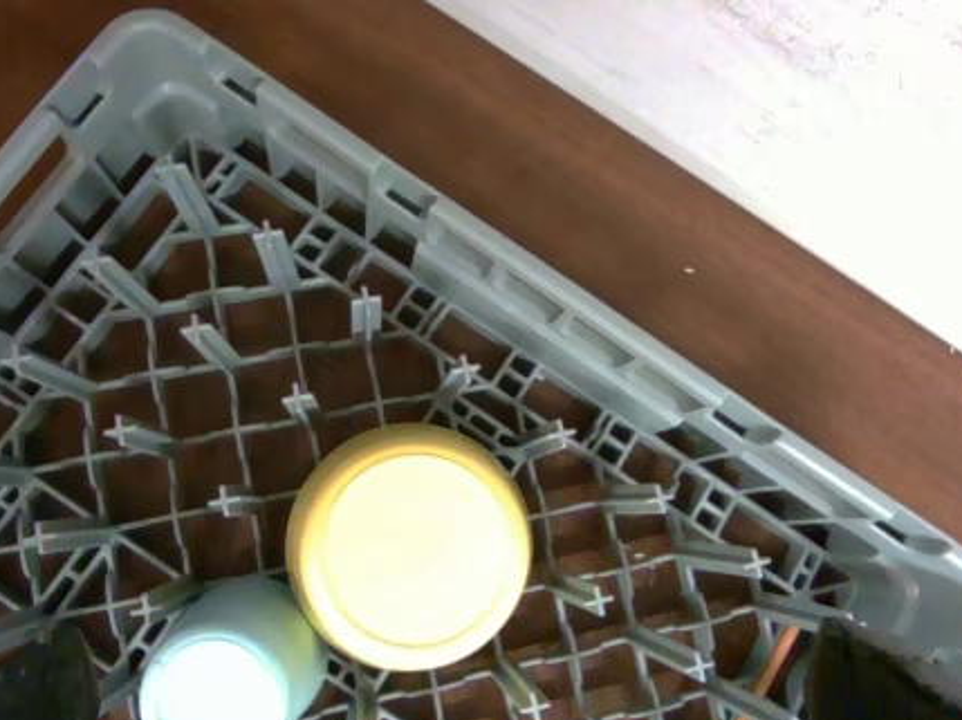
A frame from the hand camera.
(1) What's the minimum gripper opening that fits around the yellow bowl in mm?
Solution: ~106 mm
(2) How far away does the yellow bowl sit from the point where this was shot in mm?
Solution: ~313 mm
